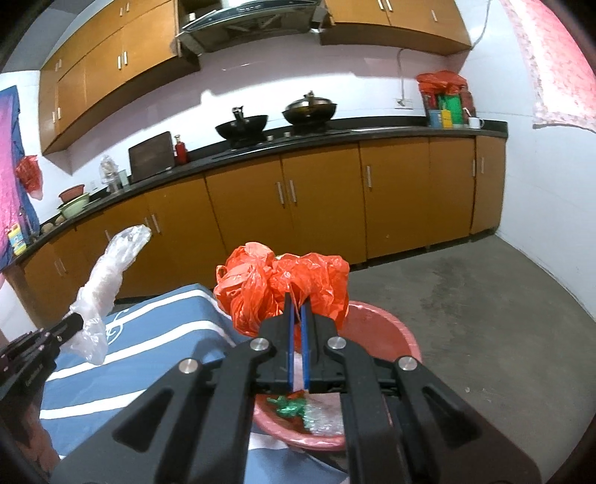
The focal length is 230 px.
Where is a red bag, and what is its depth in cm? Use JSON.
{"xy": [255, 281], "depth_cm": 13.8}
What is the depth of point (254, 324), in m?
0.133
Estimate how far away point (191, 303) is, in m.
0.482
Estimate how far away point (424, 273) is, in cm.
114.5
